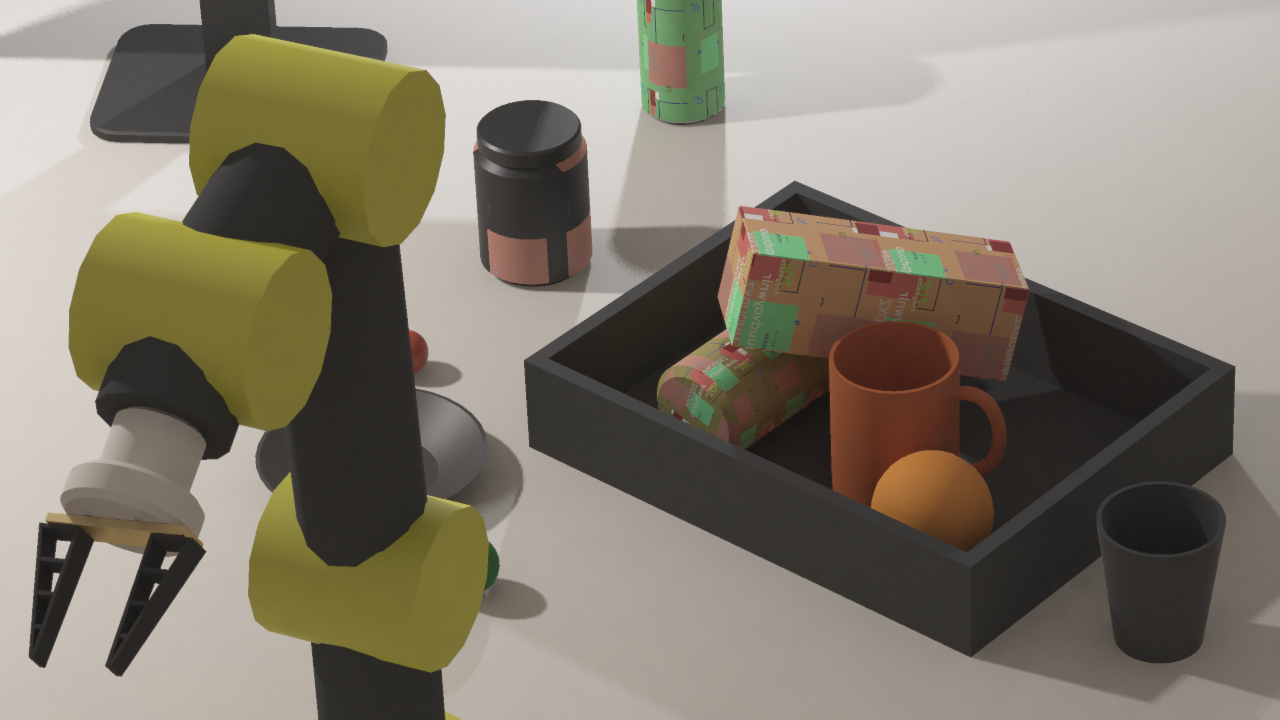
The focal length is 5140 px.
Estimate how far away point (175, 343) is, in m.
2.929
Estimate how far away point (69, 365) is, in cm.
378.5
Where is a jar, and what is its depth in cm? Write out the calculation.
Pixel: (532, 193)
Endpoints: (526, 100), (539, 285)
Apparent size = √((539 − 526)² + (285 − 100)²) = 185 px
Actual size ≈ 13.9 cm
Depth = focal length × actual size / apparent size = 5140 × 13.9 / 185 = 386.2 cm
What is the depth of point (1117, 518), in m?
3.439
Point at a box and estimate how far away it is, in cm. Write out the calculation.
Pixel: (868, 281)
Endpoints: (723, 274), (1022, 314)
Apparent size = √((1022 − 723)² + (314 − 274)²) = 302 px
Actual size ≈ 21.2 cm
Depth = focal length × actual size / apparent size = 5140 × 21.2 / 302 = 360.8 cm
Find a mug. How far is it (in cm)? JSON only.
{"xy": [897, 403], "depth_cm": 352.0}
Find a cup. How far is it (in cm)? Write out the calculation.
Pixel: (1160, 567)
Endpoints: (1155, 481), (1182, 659)
Apparent size = √((1182 − 1155)² + (659 − 481)²) = 180 px
Actual size ≈ 12.0 cm
Depth = focal length × actual size / apparent size = 5140 × 12.0 / 180 = 342.7 cm
